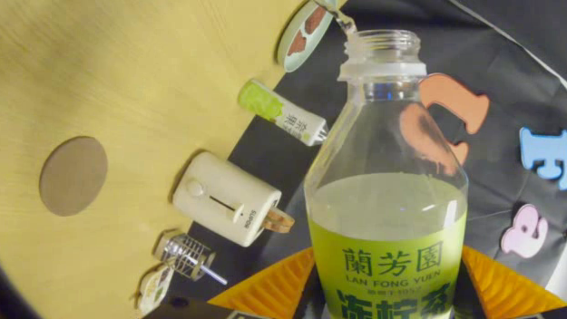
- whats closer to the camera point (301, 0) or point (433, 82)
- Point (301, 0).
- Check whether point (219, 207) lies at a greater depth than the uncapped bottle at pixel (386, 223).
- Yep.
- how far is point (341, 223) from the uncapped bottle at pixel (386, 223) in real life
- 1.5 centimetres.
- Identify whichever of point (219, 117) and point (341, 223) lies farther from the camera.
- Point (219, 117).
